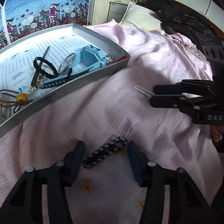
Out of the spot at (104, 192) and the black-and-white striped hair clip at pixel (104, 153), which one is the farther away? black-and-white striped hair clip at pixel (104, 153)
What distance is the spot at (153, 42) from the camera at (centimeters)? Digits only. 30.1
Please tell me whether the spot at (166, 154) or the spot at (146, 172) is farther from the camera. spot at (166, 154)
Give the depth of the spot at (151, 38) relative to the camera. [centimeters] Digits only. 32.2
